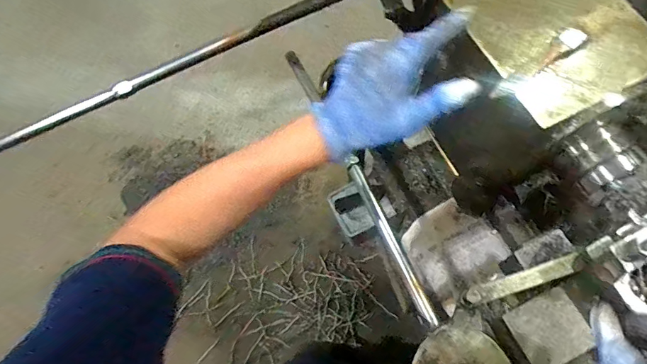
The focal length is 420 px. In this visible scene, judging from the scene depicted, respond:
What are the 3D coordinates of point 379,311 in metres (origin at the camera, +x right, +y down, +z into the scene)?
(0.176, 0.407, 1.289)

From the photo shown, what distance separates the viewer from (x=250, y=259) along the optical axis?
1.378m

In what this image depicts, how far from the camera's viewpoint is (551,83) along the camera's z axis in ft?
1.244

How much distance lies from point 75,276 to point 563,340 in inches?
17.87

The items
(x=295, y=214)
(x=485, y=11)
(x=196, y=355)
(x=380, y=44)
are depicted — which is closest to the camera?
(x=380, y=44)

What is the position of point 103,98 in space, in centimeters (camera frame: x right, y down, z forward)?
(-27.5, -10.4, 53.8)

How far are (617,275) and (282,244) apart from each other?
1.099m

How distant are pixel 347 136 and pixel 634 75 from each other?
0.274 meters

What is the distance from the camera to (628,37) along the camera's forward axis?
0.388m

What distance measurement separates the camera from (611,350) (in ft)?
0.923

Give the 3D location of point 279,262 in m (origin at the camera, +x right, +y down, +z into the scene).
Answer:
(-0.144, 0.266, 1.371)

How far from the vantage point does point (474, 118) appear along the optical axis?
592 millimetres

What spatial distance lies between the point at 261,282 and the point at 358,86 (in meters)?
1.103

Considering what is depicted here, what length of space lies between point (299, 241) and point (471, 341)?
99.7 cm

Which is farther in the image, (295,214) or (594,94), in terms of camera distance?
(295,214)

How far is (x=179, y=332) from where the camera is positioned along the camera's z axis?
1.273 m

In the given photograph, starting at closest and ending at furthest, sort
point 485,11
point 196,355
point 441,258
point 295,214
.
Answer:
1. point 485,11
2. point 441,258
3. point 196,355
4. point 295,214

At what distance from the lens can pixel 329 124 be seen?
0.366 meters

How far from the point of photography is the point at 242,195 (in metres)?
0.397

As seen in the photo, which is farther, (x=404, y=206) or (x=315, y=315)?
(x=315, y=315)

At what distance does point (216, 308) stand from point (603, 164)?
1.168m

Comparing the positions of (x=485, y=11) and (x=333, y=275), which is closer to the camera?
(x=485, y=11)

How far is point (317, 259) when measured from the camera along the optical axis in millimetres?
1358
